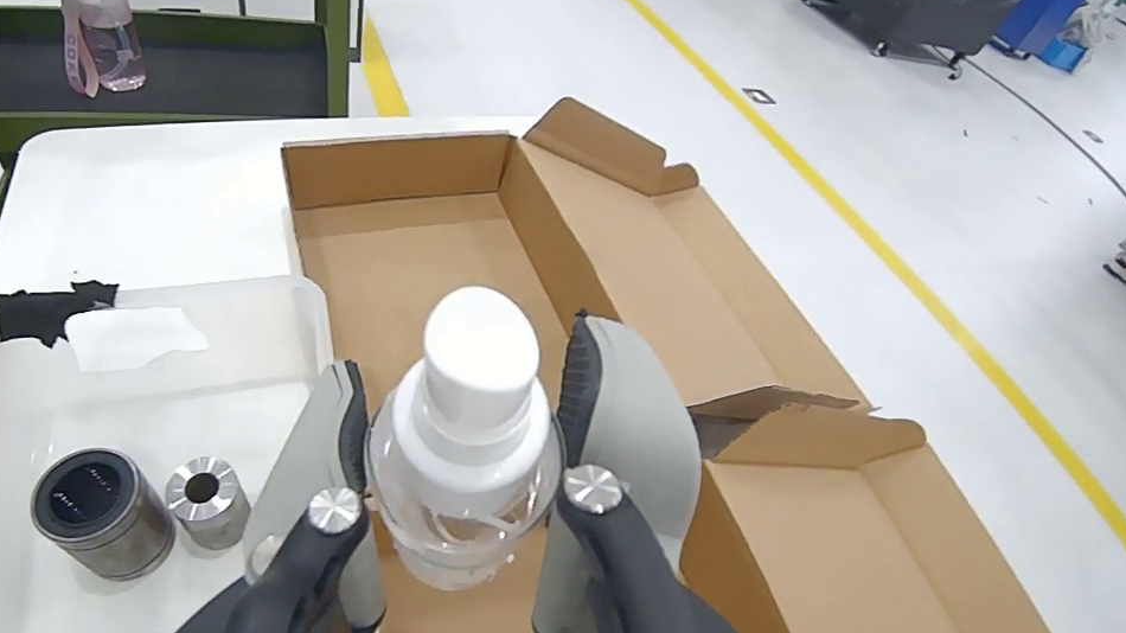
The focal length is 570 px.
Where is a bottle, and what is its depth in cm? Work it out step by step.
Position in the image: (101, 42)
Endpoints: (64, 18), (129, 7)
Span in the image = √((129 − 64)² + (18 − 7)²) = 66 px
Actual span ≈ 9.3 cm
Depth = focal length × actual span / span in the image = 570 × 9.3 / 66 = 80.3 cm
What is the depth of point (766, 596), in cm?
30.6
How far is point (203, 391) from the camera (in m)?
0.401
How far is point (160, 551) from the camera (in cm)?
33.0
